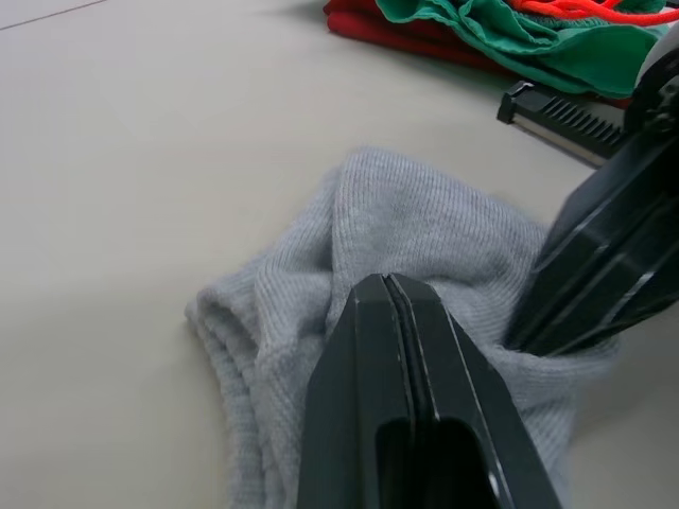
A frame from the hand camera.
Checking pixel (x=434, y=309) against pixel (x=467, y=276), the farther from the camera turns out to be pixel (x=467, y=276).
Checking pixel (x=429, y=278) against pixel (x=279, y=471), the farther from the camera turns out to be pixel (x=429, y=278).
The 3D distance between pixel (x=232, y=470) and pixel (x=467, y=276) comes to 7 centimetres.
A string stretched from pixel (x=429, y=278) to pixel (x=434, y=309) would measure 3 centimetres.
